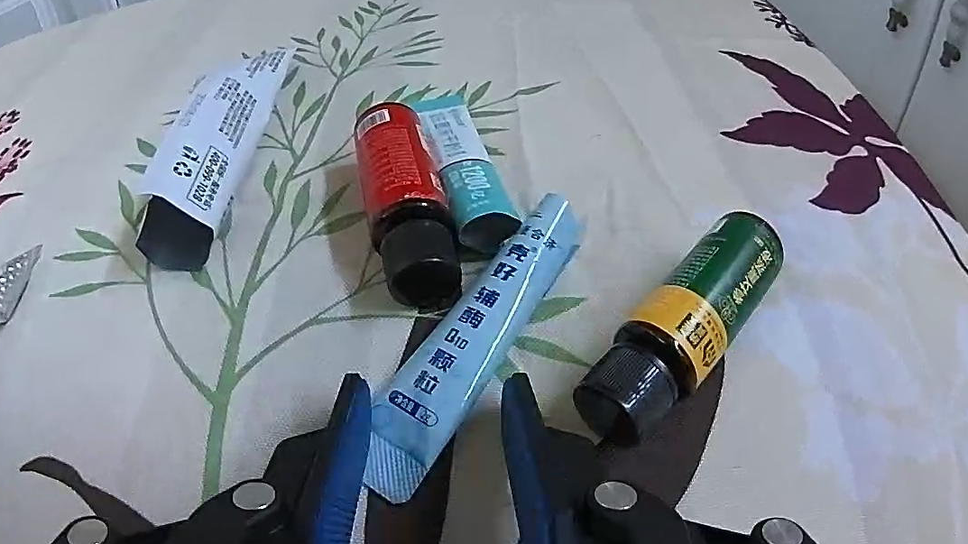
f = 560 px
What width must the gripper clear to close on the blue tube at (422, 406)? roughly 16 mm
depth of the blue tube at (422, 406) It's about 119 mm away.
